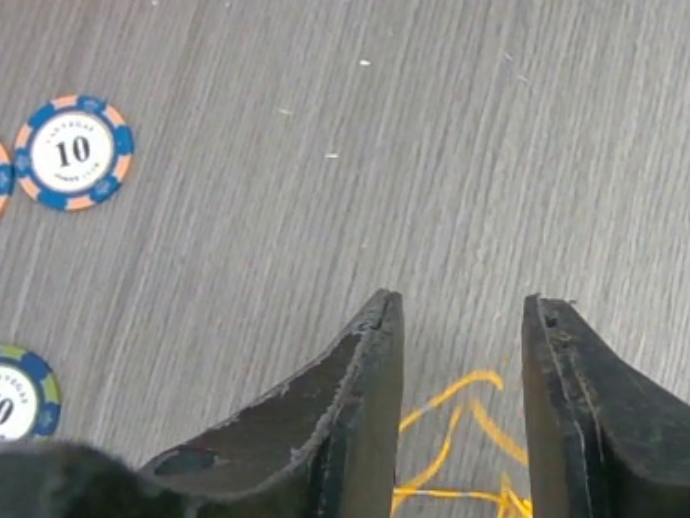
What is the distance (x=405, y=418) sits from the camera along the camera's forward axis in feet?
0.848

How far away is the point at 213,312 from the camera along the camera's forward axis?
274 millimetres

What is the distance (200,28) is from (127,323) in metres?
0.104

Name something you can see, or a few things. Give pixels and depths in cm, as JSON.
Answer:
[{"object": "chips", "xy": [74, 152], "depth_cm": 28.6}]

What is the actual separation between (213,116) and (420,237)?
0.273 feet

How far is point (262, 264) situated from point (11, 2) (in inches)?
5.23

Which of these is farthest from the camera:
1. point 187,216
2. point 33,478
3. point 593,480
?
point 187,216

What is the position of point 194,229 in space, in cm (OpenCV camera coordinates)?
(-4.9, -1.0, 27.8)

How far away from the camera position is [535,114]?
26.3 cm

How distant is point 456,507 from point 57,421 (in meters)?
0.131

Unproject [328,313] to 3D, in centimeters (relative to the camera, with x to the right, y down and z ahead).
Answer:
(-0.4, 1.8, 26.7)

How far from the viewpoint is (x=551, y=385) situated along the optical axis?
9.9 cm

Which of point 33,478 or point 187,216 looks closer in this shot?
point 33,478

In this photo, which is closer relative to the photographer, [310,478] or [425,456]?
[310,478]

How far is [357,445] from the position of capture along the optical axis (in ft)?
0.294

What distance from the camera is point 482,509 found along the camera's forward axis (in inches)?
9.88

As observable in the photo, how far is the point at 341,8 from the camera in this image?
280mm

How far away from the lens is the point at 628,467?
0.067 meters
